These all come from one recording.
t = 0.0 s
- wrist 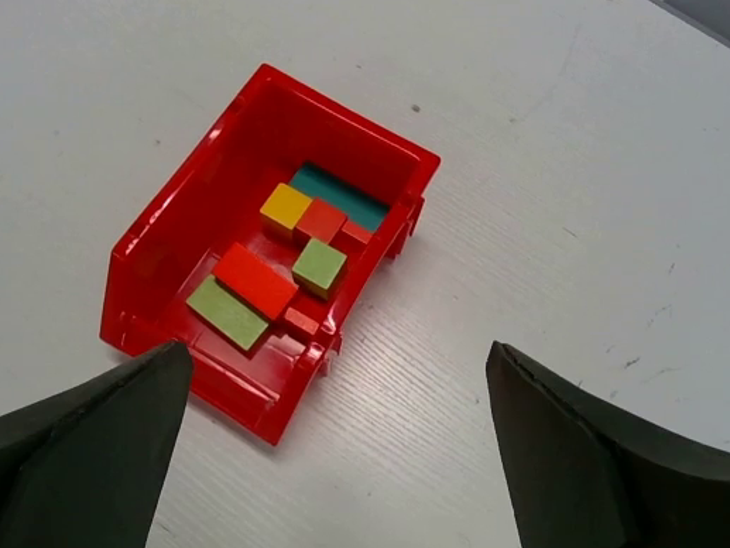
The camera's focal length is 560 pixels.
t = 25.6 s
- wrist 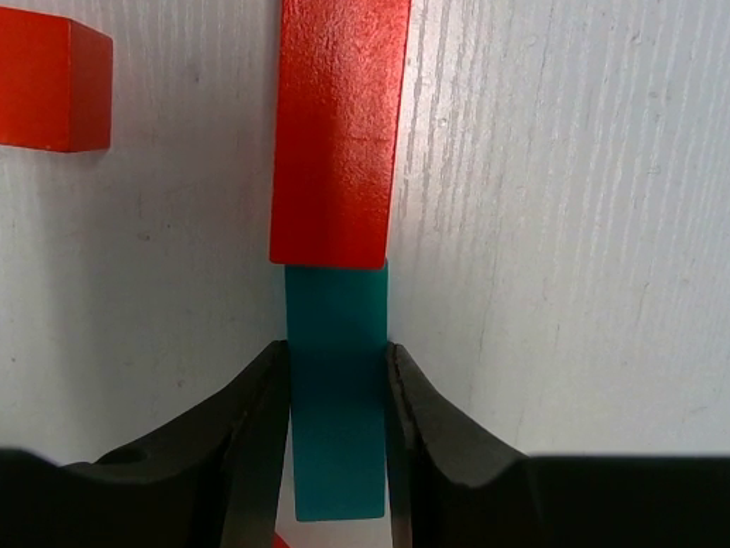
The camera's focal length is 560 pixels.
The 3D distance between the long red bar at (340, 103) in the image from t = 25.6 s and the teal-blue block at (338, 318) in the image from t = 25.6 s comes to 5.1 cm.
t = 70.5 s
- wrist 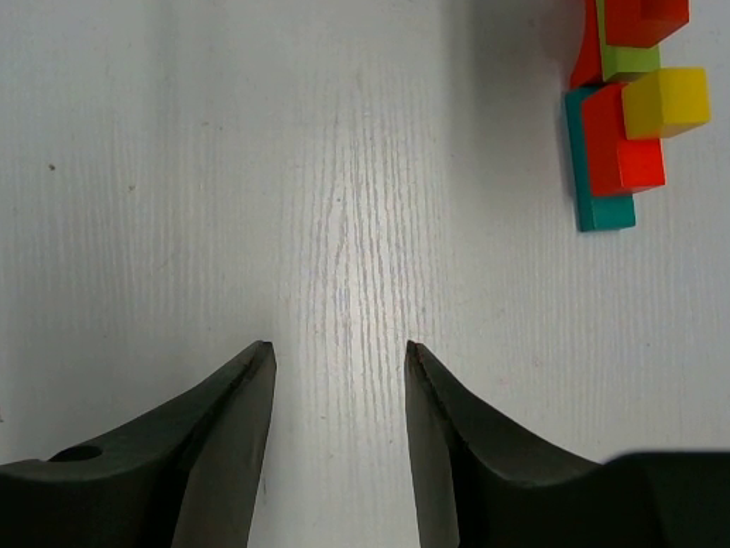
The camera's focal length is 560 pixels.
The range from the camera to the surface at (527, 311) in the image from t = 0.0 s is 36.7 cm.
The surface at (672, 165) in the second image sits 14.7 cm from the camera.
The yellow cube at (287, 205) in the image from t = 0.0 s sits 34.9 cm from the camera.
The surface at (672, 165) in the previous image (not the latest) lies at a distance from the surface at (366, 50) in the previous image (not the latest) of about 9.0 cm.
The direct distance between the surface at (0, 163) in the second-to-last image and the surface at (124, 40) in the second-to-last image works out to 4.2 cm.
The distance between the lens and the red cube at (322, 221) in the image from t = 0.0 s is 34.7 cm.
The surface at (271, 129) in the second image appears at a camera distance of 13.4 cm.
